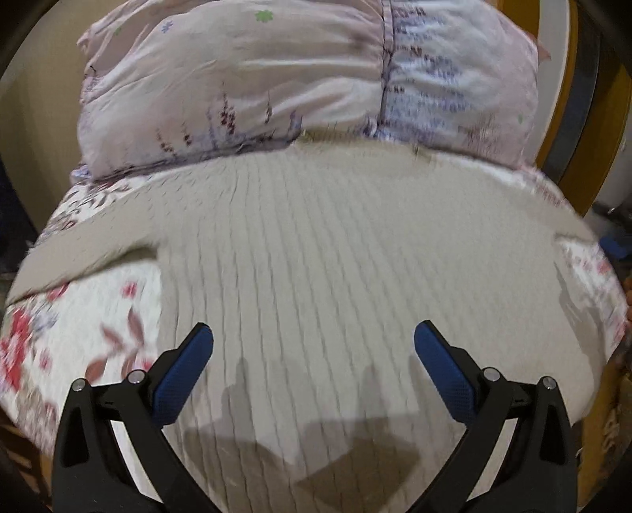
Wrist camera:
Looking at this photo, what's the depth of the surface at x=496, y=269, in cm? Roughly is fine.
Approx. 20cm
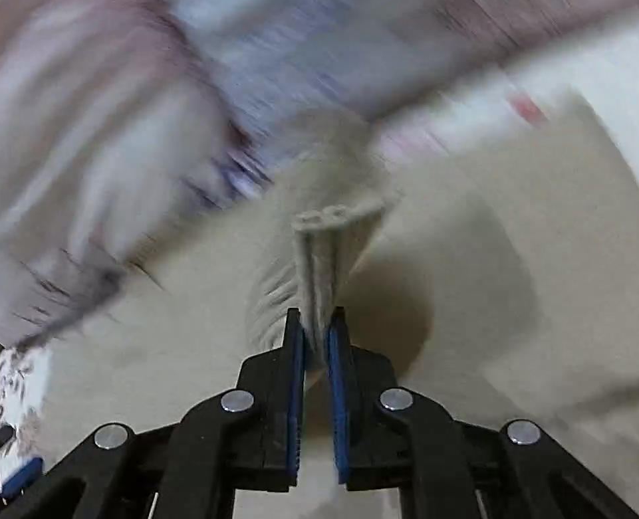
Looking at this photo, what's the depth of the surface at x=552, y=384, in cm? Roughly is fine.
Approx. 13cm
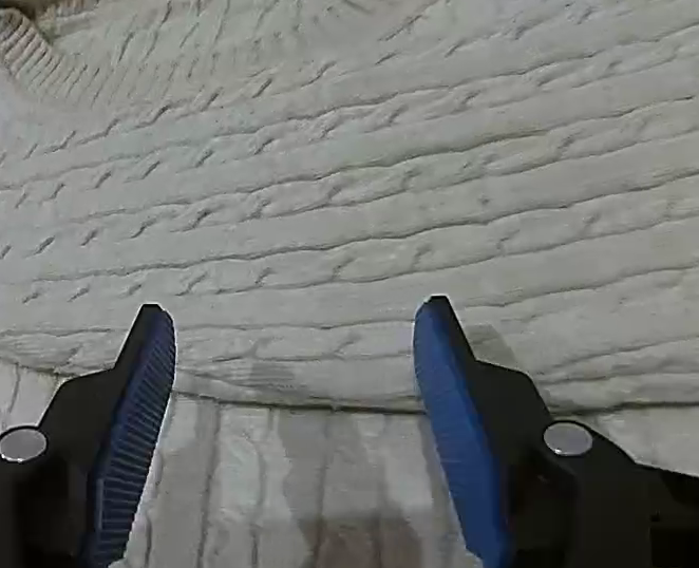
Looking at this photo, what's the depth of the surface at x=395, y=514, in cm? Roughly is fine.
Approx. 14cm
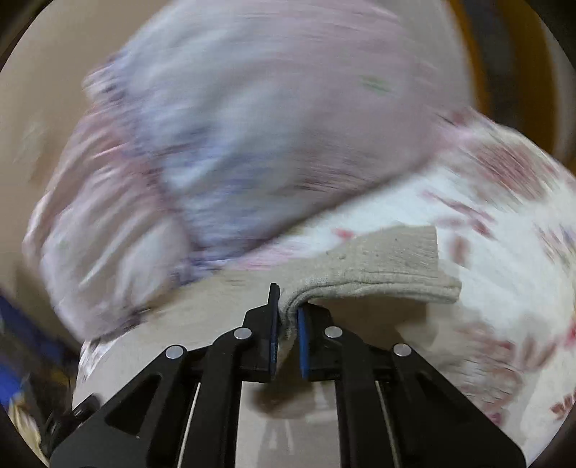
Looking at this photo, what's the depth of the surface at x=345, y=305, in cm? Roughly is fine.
Approx. 18cm
